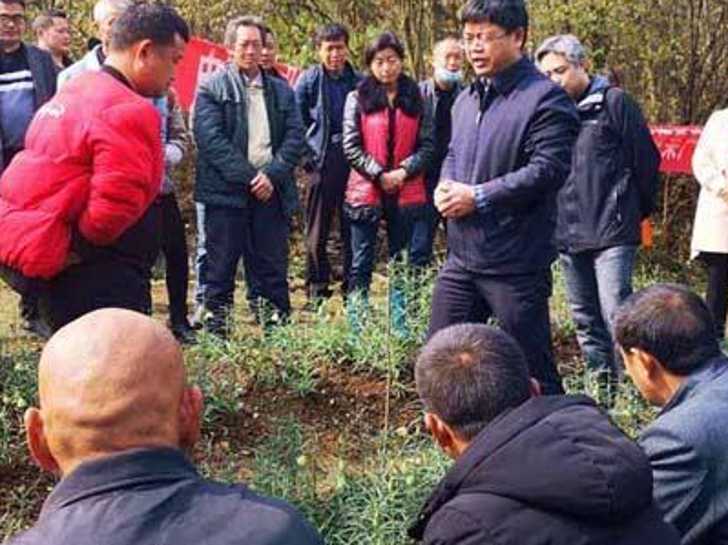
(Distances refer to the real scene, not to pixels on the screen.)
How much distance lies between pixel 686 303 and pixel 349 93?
15.9ft

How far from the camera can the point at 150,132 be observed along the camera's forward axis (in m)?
4.09

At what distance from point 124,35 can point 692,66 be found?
8147 mm

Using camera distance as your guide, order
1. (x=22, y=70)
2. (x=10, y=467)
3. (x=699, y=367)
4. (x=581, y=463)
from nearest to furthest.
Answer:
(x=581, y=463) → (x=699, y=367) → (x=10, y=467) → (x=22, y=70)

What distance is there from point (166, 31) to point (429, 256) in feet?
13.7

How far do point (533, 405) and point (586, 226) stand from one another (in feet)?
13.2

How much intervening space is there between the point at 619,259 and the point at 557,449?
13.5ft

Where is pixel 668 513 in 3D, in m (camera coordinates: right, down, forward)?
(0.66, 0.52, 2.73)

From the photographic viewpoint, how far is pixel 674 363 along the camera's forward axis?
2911 mm

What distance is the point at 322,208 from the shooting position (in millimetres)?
7995

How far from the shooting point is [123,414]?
1851mm

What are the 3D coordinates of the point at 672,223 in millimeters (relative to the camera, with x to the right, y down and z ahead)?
(2769, -445, 11055)

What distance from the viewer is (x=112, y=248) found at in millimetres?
4281

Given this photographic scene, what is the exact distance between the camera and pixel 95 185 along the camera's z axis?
3.99 m

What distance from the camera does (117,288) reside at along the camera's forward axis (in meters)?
4.30

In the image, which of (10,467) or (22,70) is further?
(22,70)

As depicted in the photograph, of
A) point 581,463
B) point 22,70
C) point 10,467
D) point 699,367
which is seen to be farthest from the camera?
point 22,70

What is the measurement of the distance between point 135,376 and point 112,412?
0.07 m

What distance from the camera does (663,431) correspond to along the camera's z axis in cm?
276

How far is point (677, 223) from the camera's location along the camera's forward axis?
11.1 meters

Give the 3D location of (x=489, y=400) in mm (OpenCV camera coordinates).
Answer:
(260, 262, 2578)

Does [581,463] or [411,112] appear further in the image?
[411,112]
